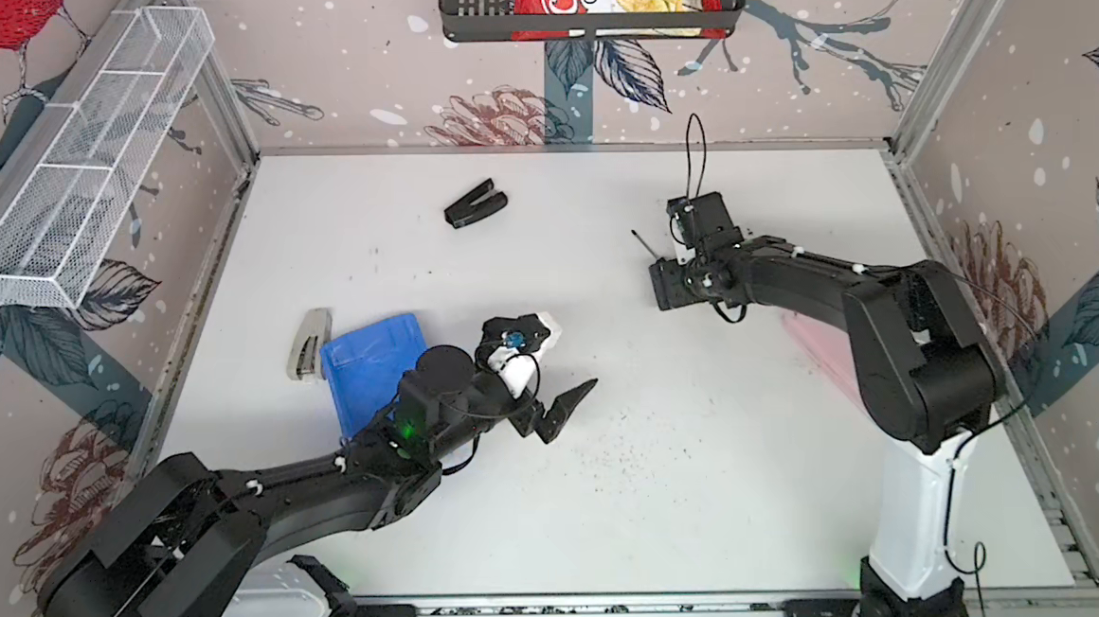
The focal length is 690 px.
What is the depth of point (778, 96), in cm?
120.2
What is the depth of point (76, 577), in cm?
43.8
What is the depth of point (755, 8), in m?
1.075
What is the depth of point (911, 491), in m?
0.590
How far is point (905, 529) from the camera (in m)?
0.612
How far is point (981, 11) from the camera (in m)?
1.034
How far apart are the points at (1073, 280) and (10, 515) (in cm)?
126.9
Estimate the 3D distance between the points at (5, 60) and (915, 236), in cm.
127.4
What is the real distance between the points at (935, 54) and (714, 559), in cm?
85.5
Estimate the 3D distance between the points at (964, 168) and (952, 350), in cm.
68.2
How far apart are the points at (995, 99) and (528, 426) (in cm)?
87.0
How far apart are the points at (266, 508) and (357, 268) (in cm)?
61.7
